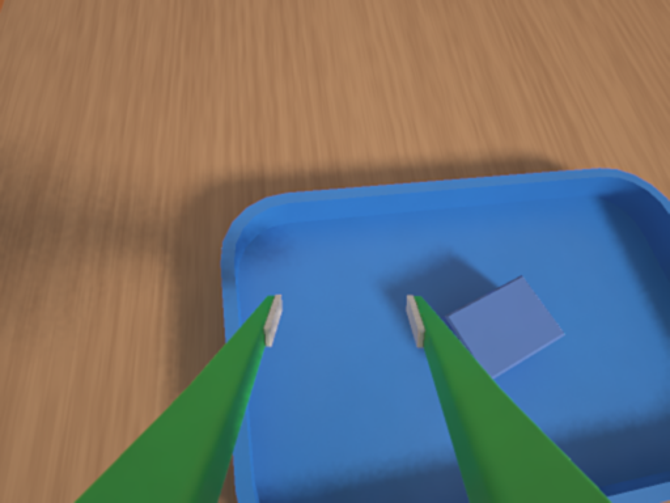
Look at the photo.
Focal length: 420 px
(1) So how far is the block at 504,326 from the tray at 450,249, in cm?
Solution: 4.1 cm.
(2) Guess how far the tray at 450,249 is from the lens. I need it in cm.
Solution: 17.5 cm.
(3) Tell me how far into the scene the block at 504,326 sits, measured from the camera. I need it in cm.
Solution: 14.6 cm.
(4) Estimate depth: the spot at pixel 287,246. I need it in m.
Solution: 0.167 m.
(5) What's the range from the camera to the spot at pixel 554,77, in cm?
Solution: 23.4 cm.
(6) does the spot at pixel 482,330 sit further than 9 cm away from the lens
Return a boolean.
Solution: True
